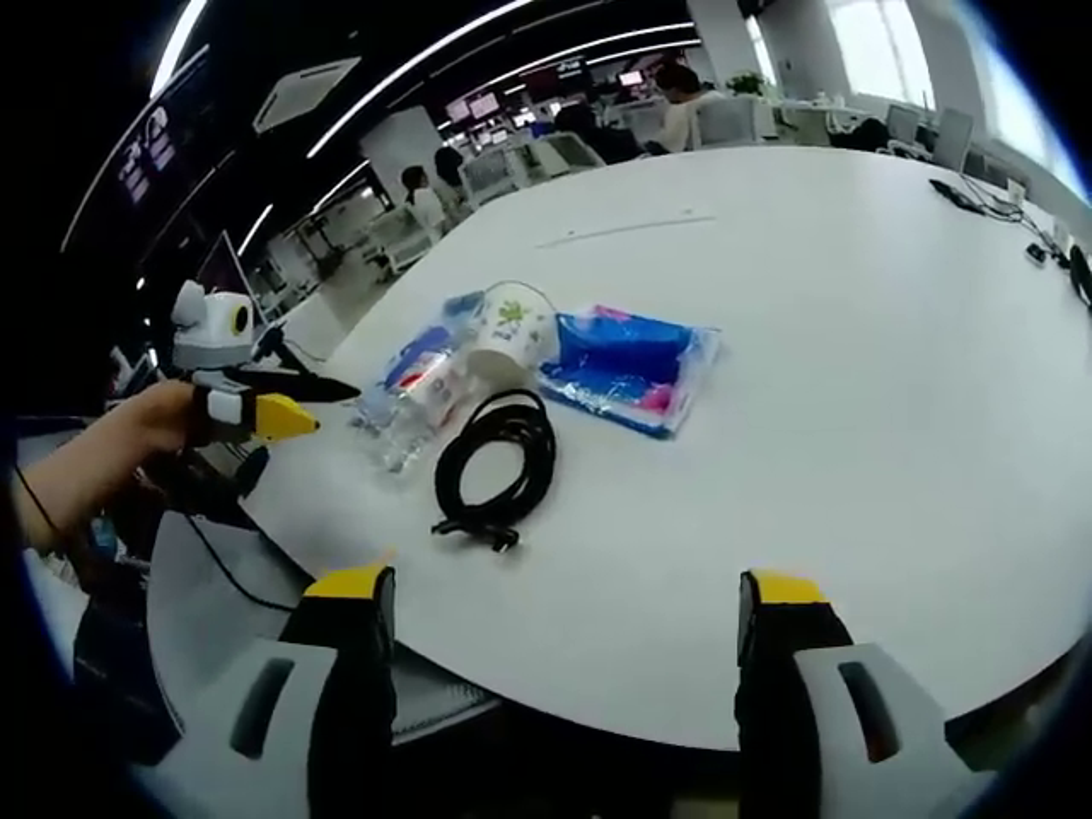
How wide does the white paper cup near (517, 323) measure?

7.1 centimeters

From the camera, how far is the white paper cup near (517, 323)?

31.3 centimeters

